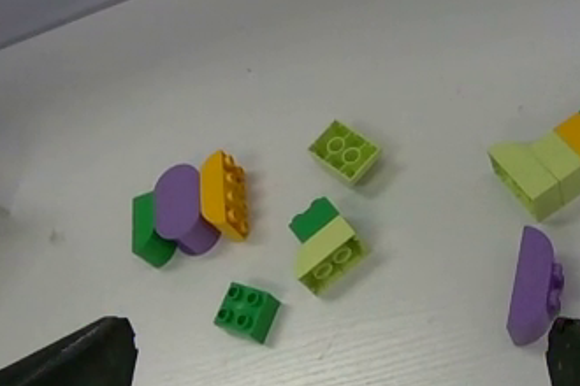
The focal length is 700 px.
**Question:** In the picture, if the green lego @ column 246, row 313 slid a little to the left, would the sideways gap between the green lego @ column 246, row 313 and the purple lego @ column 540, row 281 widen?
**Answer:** Yes

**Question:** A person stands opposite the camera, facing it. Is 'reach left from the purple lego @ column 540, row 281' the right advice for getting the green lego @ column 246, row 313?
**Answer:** No

